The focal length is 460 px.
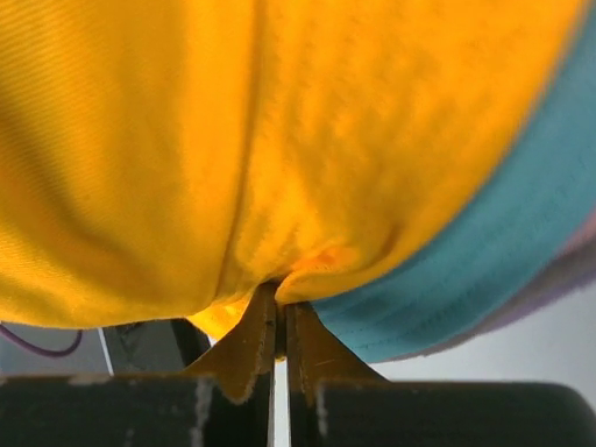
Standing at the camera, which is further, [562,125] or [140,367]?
[140,367]

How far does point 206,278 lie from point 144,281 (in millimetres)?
19

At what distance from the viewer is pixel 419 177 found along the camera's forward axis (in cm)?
13.0

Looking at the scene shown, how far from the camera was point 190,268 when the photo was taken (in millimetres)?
144

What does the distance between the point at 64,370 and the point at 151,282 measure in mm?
503

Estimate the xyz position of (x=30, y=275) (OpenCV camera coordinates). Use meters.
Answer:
(-0.075, 0.014, 0.127)

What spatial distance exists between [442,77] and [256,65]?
0.047 metres

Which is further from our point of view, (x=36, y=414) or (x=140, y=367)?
(x=140, y=367)

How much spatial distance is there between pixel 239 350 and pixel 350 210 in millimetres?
56

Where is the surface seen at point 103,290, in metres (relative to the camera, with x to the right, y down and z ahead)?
(-0.059, 0.020, 0.138)

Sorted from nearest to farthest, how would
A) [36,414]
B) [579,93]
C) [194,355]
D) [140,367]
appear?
[36,414] → [579,93] → [194,355] → [140,367]

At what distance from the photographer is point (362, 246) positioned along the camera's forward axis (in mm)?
134

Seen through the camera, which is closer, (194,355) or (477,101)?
(477,101)

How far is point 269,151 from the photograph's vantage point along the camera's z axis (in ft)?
0.424

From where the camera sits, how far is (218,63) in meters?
0.118

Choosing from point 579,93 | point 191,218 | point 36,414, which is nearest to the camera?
point 36,414

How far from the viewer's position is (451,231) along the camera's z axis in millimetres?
136

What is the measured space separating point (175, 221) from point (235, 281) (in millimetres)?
27

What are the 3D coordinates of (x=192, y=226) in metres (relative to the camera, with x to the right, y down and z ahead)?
(-0.032, 0.001, 0.138)

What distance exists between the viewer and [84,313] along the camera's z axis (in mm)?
140

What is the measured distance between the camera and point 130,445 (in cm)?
3.3

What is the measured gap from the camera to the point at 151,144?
0.419ft

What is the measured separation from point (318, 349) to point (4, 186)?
0.091m
